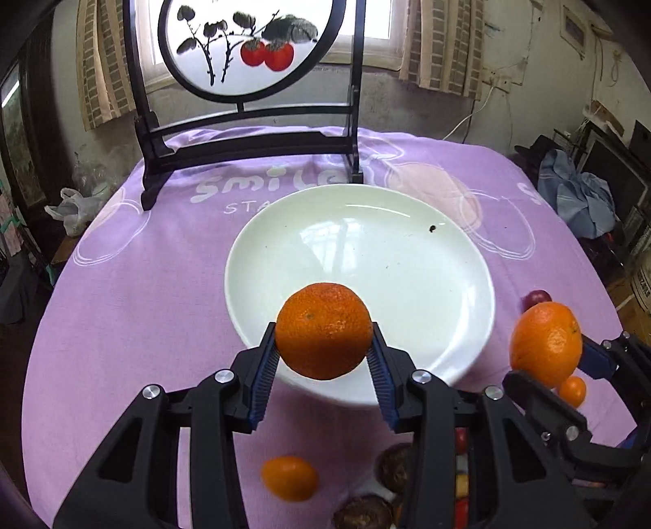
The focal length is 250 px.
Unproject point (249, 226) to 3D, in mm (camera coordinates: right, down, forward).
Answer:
(-75, -43, 247)

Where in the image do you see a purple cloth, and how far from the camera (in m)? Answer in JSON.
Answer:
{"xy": [123, 304], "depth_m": 0.211}

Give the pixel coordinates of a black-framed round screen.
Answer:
(243,49)

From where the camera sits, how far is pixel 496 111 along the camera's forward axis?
2.526 ft

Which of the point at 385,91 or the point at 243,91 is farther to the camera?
the point at 385,91

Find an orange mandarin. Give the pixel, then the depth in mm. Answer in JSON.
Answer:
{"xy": [323, 331], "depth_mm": 95}

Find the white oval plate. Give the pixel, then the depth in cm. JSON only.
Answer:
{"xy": [407, 261], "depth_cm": 25.9}

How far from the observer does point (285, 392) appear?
6.94 inches

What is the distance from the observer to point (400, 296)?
0.755 ft

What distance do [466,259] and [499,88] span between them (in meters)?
1.118

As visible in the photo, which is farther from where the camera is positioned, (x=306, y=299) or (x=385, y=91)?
(x=385, y=91)

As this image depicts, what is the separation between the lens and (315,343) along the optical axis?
9.5 cm

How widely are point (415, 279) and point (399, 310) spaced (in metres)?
0.042

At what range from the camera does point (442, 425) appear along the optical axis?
53mm

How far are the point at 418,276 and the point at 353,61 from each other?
0.980 ft

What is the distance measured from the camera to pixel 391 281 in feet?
0.792

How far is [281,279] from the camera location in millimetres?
240

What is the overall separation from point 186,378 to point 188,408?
14.0 cm

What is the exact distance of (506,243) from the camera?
0.921 feet

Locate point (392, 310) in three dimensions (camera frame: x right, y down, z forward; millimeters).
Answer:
(64, 39, 220)

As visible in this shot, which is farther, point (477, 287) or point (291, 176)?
point (291, 176)
